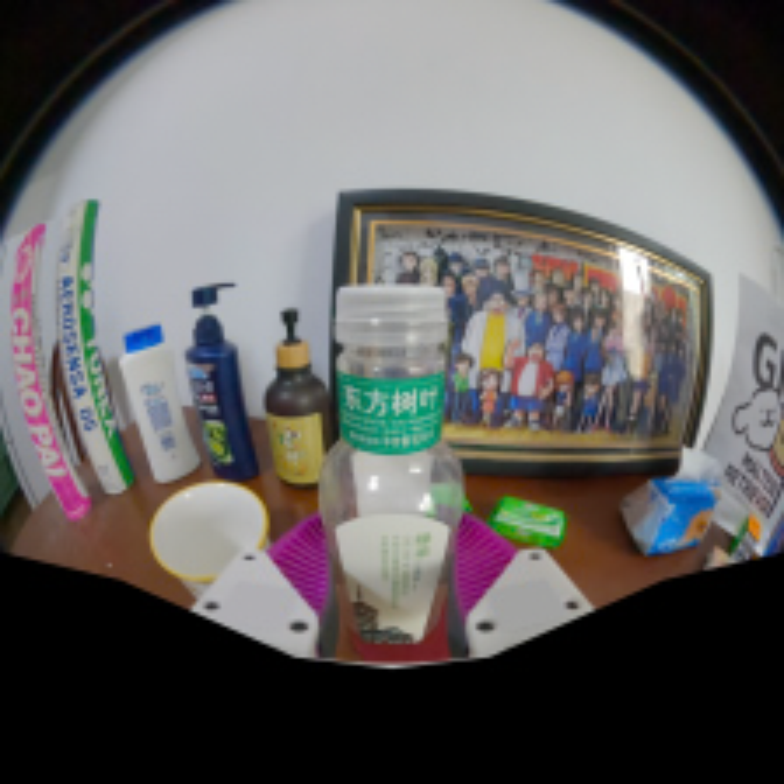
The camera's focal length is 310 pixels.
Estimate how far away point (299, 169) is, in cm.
34.3
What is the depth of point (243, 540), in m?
0.19
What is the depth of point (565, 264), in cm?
30.8
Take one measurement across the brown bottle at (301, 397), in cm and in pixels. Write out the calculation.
Real size ≈ 6.3 cm
Edge pixels: (267, 397), (327, 397)
Apparent size = 327 - 267 = 60 px
